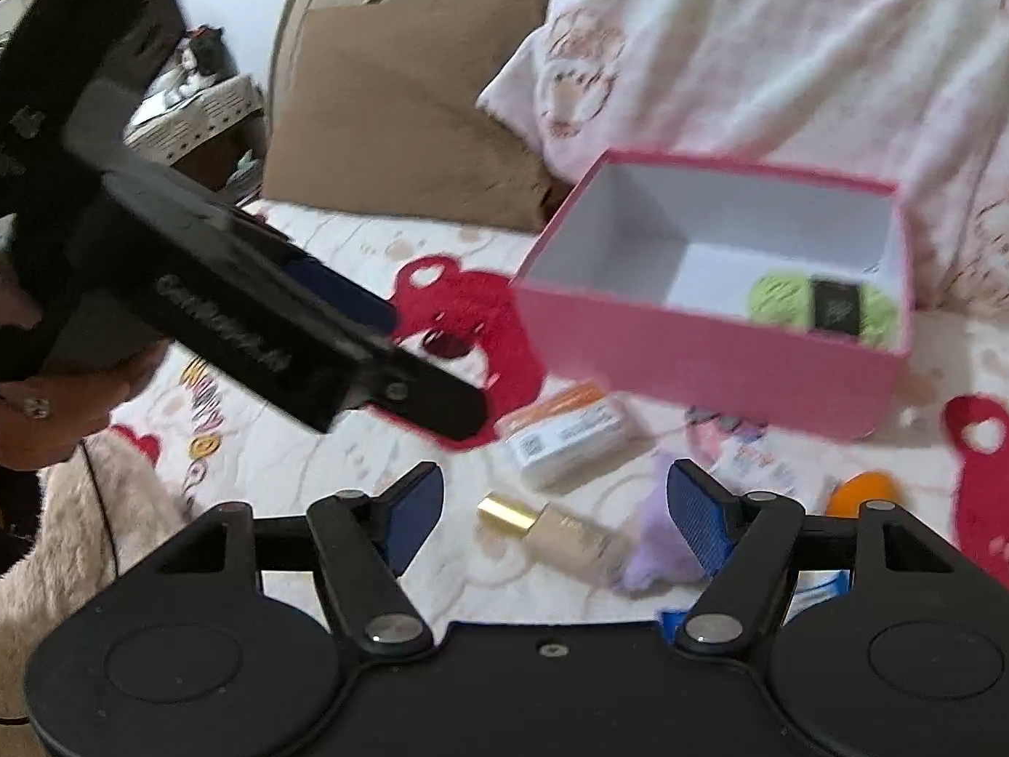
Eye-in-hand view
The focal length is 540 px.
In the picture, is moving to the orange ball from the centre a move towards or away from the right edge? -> towards
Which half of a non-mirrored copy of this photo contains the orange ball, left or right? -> right
